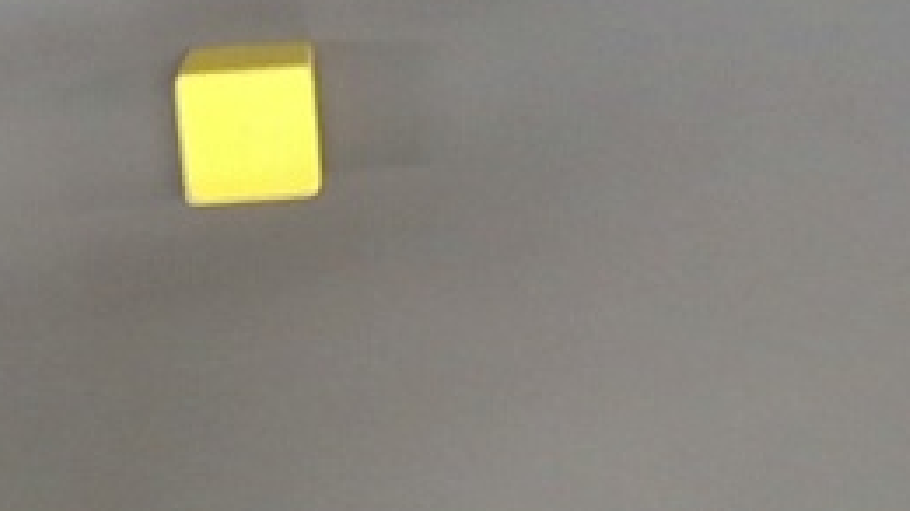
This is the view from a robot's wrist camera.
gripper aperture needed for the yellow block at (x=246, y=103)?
Roughly 5.0 centimetres
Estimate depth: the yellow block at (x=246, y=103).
Roughly 49.3 centimetres
